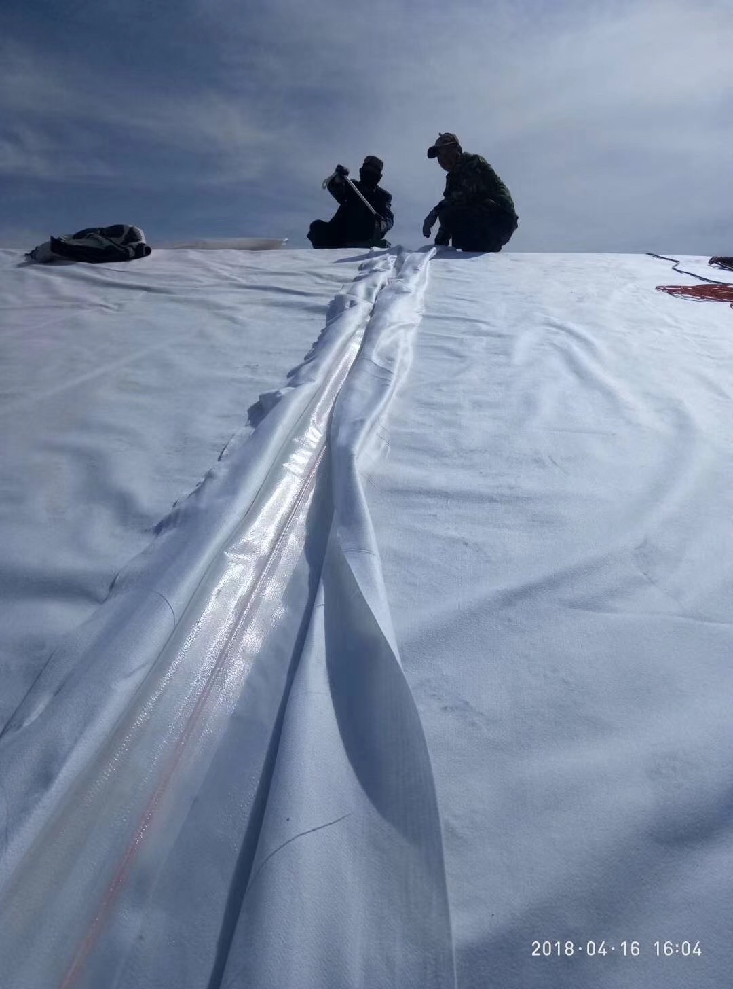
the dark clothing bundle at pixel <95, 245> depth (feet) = 15.4
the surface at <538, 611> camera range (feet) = 7.4
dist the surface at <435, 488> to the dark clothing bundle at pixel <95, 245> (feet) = 10.5
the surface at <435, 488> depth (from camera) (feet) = 8.5
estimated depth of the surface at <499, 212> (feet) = 19.1
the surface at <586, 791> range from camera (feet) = 6.4
